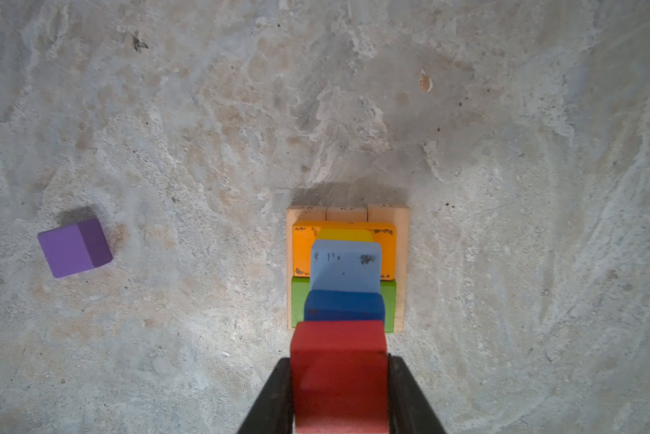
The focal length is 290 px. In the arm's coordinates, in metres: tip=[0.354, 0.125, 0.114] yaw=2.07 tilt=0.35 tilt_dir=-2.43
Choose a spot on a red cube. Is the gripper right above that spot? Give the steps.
Red cube: pixel (338, 353)
Going straight down, the gripper lands at: (336, 375)
Offset right in the picture ≈ 0.001 m
Offset up in the picture ≈ 0.010 m
Picture right, in the arm's axes = (cos(yaw), sin(yaw)) = (cos(2.07), sin(2.07)) = (-0.479, 0.878)
Picture up, in the arm's axes = (-sin(yaw), cos(yaw)) = (-0.878, -0.479)
Move = offset right × picture right + offset up × picture up = 0.001 × (-0.479, 0.878) + 0.010 × (-0.878, -0.479) = (-0.009, -0.004) m
Target = tip + move = (0.354, 0.125) + (-0.009, -0.004) = (0.345, 0.121) m
Length of the move = √((-0.009)² + (-0.004)²) = 0.010 m
Lined up (within 0.02 m)? 0.010 < 0.02, so yes
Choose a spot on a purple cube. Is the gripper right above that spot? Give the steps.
Purple cube: pixel (75, 245)
Going straight down, the gripper lands at: (336, 375)
Offset right in the picture ≈ -0.174 m
Offset up in the picture ≈ 0.019 m
Picture right, in the arm's axes = (cos(yaw), sin(yaw)) = (cos(2.07), sin(2.07)) = (-0.479, 0.878)
Picture up, in the arm's axes = (-sin(yaw), cos(yaw)) = (-0.878, -0.479)
Move = offset right × picture right + offset up × picture up = -0.174 × (-0.479, 0.878) + 0.019 × (-0.878, -0.479) = (0.067, -0.162) m
Target = tip + move = (0.354, 0.125) + (0.067, -0.162) = (0.421, -0.037) m
Length of the move = √(0.067² + (-0.162)²) = 0.175 m
Lined up (within 0.02 m)? 0.175 ≥ 0.02, so no
